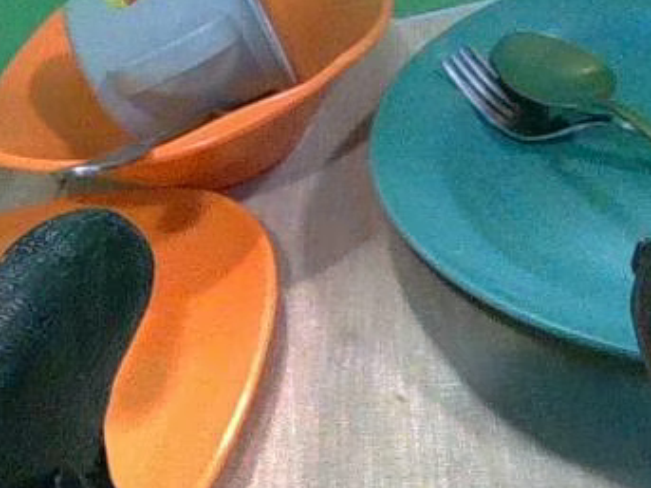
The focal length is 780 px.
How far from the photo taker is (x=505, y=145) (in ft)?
0.925

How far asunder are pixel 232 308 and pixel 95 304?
17.4 centimetres

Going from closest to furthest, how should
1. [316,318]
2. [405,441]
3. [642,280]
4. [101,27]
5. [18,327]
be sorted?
[18,327]
[642,280]
[405,441]
[316,318]
[101,27]

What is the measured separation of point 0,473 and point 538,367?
0.178 m

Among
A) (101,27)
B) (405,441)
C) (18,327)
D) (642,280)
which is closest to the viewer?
(18,327)

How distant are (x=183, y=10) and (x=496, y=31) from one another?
129 millimetres

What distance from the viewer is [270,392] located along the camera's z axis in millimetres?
240

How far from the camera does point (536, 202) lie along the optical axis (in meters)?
0.260

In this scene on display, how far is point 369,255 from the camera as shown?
0.895 ft

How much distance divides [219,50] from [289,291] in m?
0.095

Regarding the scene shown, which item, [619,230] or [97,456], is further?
[619,230]

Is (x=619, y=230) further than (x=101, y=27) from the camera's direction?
No

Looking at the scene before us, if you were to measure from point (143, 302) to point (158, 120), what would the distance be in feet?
0.673

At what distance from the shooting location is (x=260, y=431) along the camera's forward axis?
0.231 meters

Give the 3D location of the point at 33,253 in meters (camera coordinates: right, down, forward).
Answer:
(-0.031, 0.001, 0.083)

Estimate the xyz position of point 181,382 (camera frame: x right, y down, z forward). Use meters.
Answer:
(-0.045, 0.043, 0.246)

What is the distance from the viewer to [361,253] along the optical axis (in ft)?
0.903

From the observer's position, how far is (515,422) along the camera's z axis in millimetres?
212

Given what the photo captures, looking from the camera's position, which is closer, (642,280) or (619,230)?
(642,280)

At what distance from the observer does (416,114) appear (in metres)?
0.285

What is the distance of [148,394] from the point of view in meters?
0.248

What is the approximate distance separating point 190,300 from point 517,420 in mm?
117

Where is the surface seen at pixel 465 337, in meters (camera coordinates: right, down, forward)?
(0.042, 0.028, 0.236)
